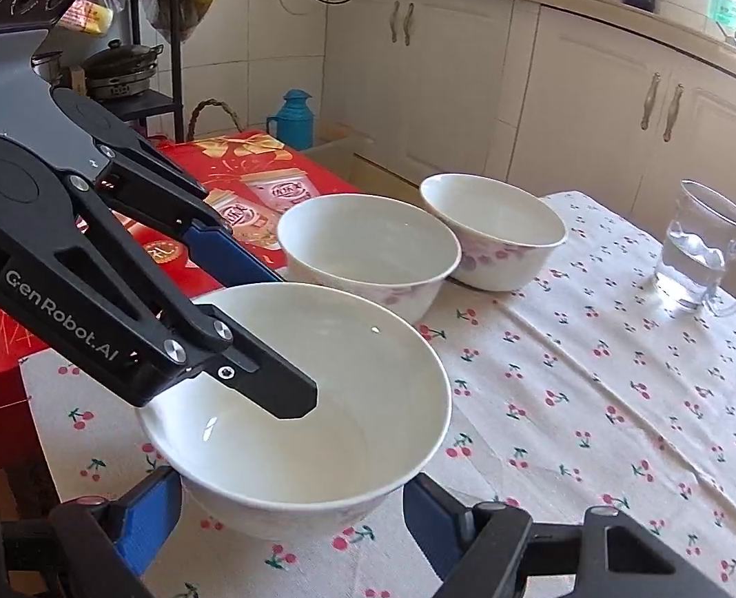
Measured from the camera, pixel (x=422, y=315) is thirty-one centimetres away.
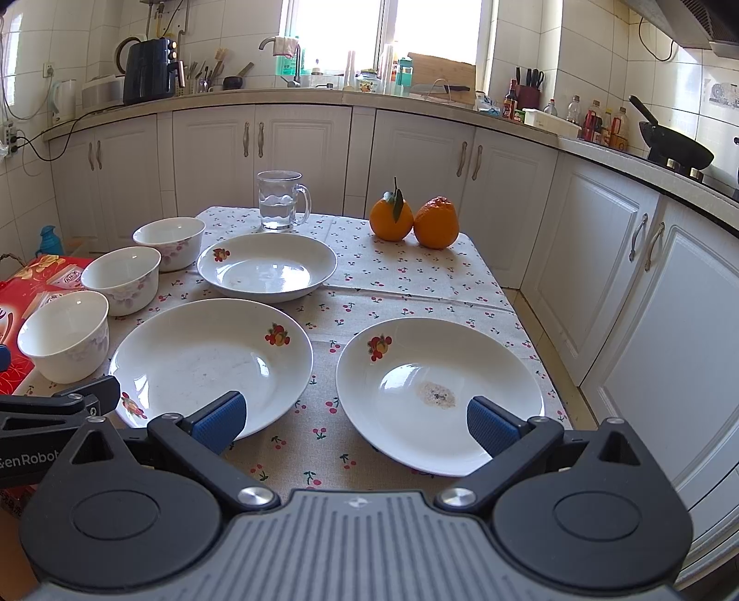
Measured from the camera, pixel (x=136, y=132) is one hundred eleven centimetres away.
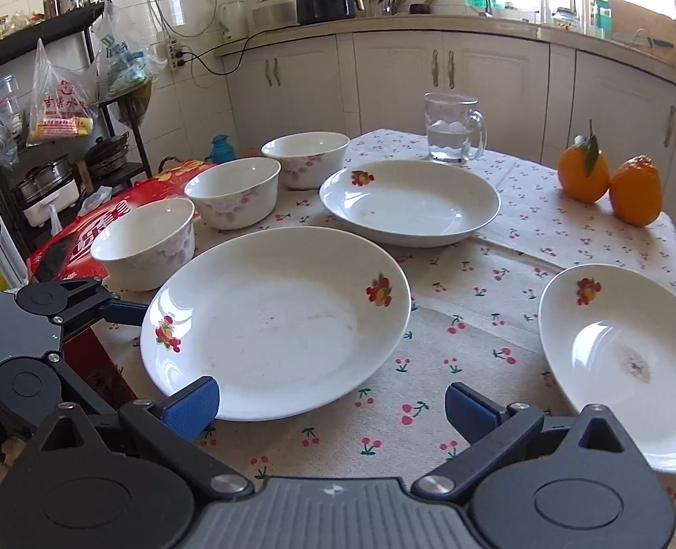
Measured from the camera, pixel (x=614, y=404) is sixteen centimetres away.
